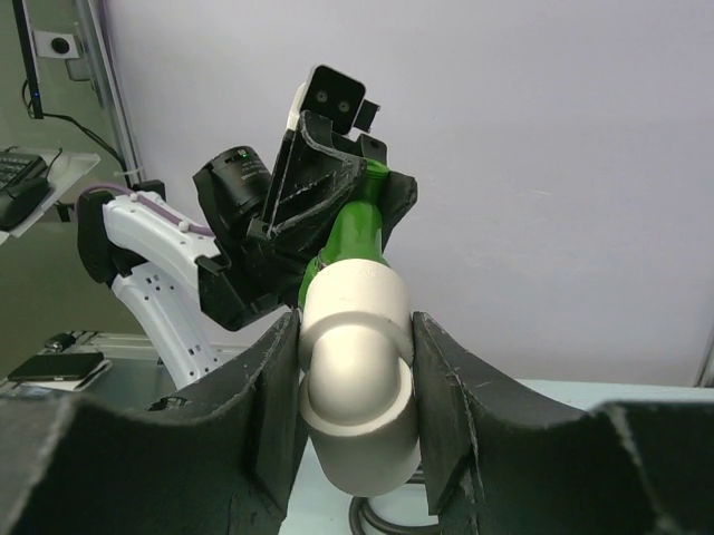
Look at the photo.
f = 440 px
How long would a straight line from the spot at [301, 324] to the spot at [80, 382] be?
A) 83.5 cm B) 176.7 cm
A) 83.5 cm
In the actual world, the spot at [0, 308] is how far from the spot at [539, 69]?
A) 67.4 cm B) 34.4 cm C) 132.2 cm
C) 132.2 cm
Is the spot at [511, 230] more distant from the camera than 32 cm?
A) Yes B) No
A) Yes
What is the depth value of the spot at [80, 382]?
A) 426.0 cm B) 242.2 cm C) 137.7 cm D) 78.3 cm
D) 78.3 cm
